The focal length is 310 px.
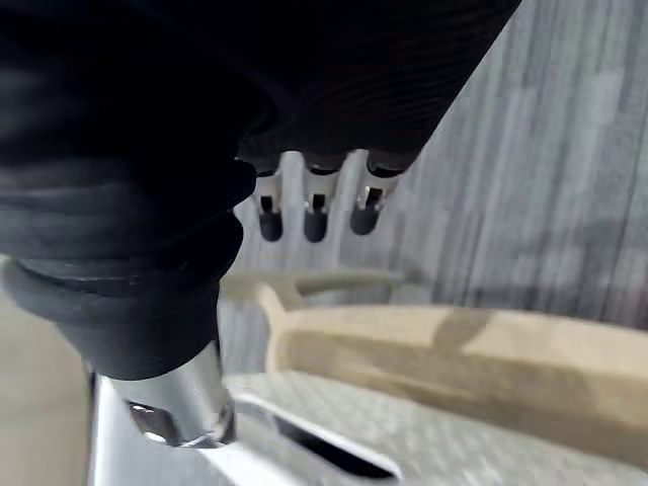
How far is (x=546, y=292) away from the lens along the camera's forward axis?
45.3 centimetres

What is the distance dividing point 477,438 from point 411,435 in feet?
0.122

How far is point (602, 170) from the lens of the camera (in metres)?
0.413

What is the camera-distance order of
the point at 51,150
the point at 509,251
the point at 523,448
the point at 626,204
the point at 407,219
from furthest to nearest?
the point at 407,219 > the point at 509,251 > the point at 626,204 > the point at 523,448 > the point at 51,150

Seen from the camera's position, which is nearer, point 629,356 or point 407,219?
point 629,356

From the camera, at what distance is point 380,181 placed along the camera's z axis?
0.142 metres

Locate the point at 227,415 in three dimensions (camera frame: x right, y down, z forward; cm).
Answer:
(-2.6, 4.8, 9.1)

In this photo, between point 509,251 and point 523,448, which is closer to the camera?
point 523,448

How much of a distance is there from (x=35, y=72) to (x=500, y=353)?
0.232 meters

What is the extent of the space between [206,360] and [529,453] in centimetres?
19.1

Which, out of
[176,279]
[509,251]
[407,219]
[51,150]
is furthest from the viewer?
[407,219]

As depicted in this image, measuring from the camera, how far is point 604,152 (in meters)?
0.411

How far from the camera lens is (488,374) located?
0.632ft

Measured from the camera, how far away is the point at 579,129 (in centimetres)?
43.3

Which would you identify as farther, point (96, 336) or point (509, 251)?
point (509, 251)

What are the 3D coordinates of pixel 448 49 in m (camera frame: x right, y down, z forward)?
(0.023, -0.035, 0.052)

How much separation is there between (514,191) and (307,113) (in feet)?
1.779

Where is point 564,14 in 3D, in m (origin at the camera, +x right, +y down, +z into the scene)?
(0.377, -0.365, 0.451)

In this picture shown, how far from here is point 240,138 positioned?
0.053 meters

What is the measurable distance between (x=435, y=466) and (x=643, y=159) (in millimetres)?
487

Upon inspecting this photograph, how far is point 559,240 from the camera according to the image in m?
0.445

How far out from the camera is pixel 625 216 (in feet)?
1.292

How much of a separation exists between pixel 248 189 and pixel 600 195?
538 mm
